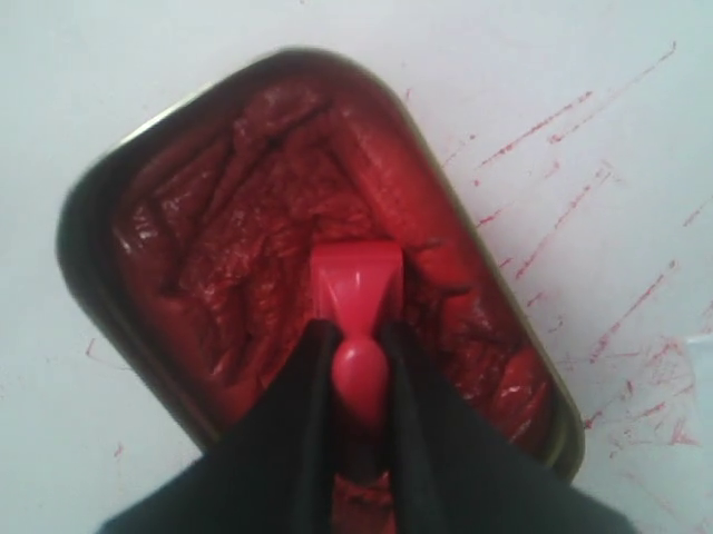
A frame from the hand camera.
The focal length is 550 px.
The red stamp at column 357, row 292 lies at roughly 11 cm from the camera.
Straight-line distance, the surface at column 575, row 162 to the red stamp at column 357, row 292: 8 cm.
The camera sees the surface at column 602, row 337 at a depth of 16 cm.
Straight-line distance, the surface at column 474, row 65 to the surface at column 464, row 486: 11 cm.
